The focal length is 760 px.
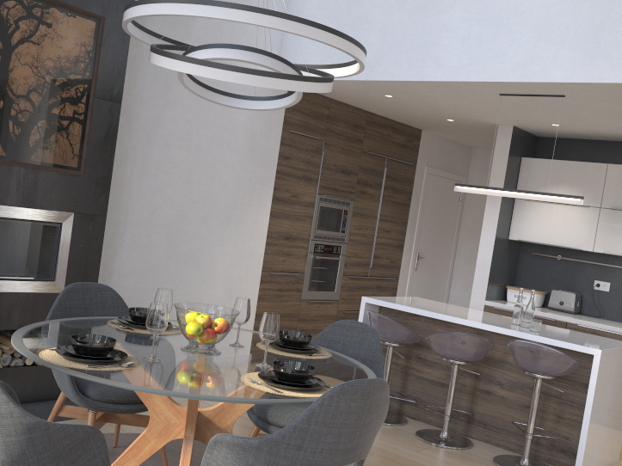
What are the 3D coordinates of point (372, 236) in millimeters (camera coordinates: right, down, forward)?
(636, 32, 7919)

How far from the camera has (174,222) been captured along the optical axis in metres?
5.86

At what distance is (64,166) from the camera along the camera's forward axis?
4.71 metres

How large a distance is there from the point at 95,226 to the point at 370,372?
2422 mm

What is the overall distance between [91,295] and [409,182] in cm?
495

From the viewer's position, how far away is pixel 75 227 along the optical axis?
4.84m

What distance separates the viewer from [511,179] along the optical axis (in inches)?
283

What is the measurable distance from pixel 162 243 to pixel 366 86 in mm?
2062

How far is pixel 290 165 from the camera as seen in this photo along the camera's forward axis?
6.80 metres

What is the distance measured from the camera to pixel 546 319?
6728 mm

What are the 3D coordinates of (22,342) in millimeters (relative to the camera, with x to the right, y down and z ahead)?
(-1096, 418, 2916)

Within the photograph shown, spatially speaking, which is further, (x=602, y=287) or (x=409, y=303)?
(x=602, y=287)

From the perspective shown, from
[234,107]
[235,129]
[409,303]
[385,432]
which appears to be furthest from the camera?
[235,129]

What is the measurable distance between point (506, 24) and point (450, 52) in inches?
17.5

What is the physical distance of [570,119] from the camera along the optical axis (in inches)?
248

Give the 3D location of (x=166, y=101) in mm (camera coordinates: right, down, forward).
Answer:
(-1060, -962, 5666)

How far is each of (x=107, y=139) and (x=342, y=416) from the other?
304 centimetres

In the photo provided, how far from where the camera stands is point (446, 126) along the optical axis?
25.8ft

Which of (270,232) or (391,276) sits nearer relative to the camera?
(270,232)

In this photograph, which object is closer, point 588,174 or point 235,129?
point 235,129

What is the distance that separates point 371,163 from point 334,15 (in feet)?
6.29

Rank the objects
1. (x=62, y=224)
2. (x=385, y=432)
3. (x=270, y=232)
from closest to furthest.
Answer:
1. (x=62, y=224)
2. (x=385, y=432)
3. (x=270, y=232)

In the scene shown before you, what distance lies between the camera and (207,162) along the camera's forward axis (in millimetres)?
6050
